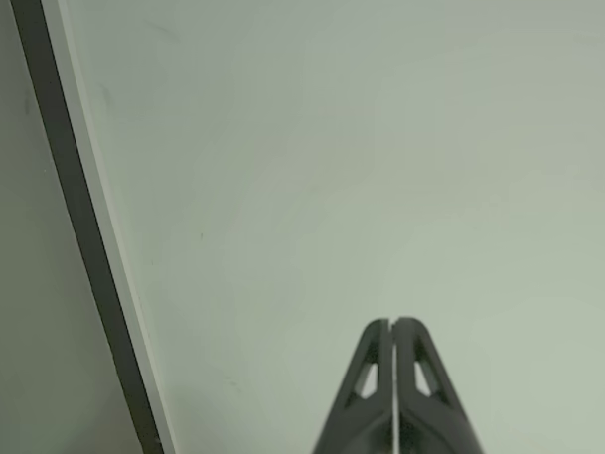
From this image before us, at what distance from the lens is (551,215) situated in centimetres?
66.0

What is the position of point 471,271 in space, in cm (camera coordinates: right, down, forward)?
(25.8, 6.6, 71.1)

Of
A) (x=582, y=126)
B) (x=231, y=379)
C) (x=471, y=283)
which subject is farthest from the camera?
(x=231, y=379)

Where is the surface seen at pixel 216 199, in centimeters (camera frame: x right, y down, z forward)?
(-12.3, -3.8, 75.0)

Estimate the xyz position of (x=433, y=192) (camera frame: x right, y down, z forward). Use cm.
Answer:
(18.7, -5.0, 68.5)

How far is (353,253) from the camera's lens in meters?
0.738

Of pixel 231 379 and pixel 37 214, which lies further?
pixel 231 379

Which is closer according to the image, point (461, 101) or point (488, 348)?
point (461, 101)

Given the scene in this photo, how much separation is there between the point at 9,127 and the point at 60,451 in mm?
467

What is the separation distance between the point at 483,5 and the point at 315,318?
0.502 metres

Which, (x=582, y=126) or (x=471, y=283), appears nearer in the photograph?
(x=582, y=126)

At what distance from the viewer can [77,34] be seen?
2.321 ft

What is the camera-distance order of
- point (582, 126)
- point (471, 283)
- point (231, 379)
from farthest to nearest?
point (231, 379), point (471, 283), point (582, 126)

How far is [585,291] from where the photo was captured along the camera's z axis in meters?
0.684

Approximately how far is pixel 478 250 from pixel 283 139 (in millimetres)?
323

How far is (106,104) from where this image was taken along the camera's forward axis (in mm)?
732

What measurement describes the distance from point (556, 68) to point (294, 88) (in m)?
0.339

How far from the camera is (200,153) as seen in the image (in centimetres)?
73.1

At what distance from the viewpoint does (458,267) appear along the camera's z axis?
0.713 m

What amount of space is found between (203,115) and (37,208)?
0.869 feet

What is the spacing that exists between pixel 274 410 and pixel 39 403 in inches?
14.36

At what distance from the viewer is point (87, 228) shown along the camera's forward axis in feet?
2.610

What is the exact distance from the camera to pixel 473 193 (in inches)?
26.50
